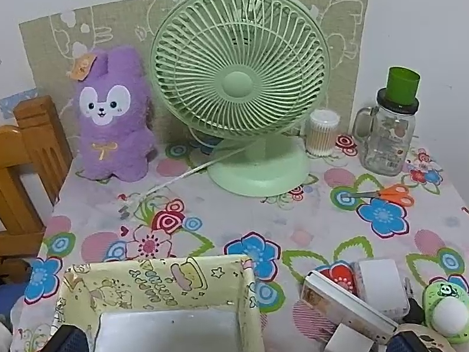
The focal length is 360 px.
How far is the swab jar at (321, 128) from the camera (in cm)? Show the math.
True size ≈ 8.7 cm
Opposite edges: (317, 155), (325, 108)
Size in pixels = √((325 − 317)² + (155 − 108)²) = 48 px
Distance = focal length × true size ÷ size in pixels = 360 × 8.7 ÷ 48 = 65.2 cm
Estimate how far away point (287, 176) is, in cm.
58.3
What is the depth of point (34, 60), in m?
0.53
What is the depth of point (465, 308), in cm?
38.3
